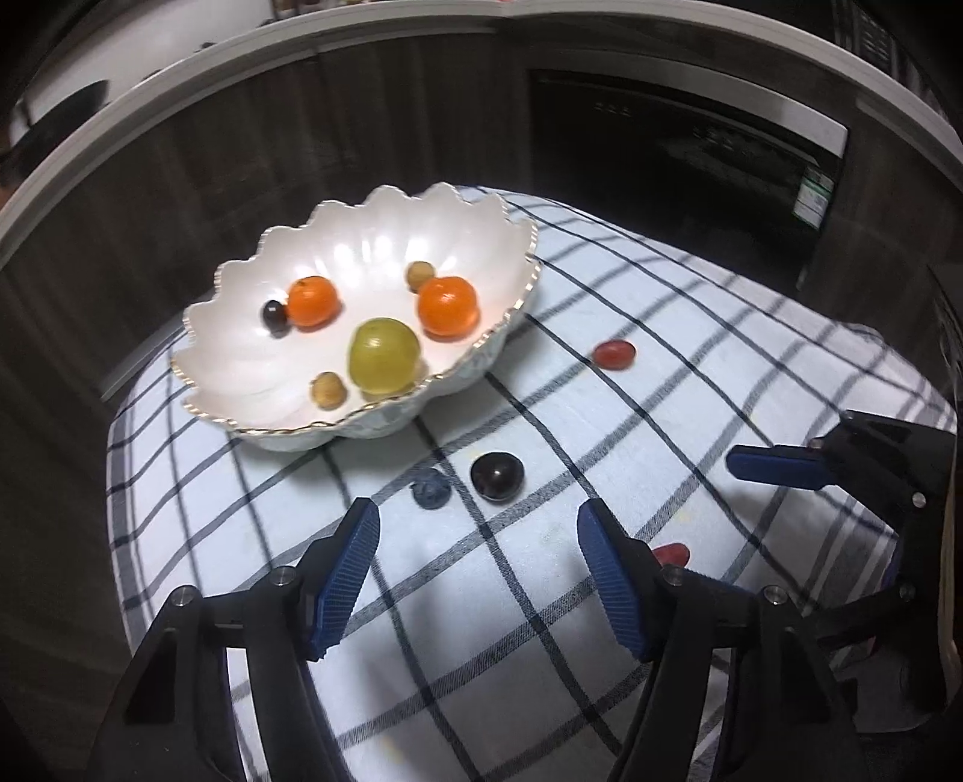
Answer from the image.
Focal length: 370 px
Question: From this vantage point, how far off is the white scalloped bowl at (248, 378) (metres)? No need to be exact. Just the number.
Answer: 0.25

Question: How wide does the hand have to open to take the blueberry at (429, 489) (metres)? No need to be exact. Just the number.
Answer: 0.02

Question: How much distance separates the camera from the checked cloth at (479, 661) (metres)? No need to be exact. Just the number.
Answer: 0.14

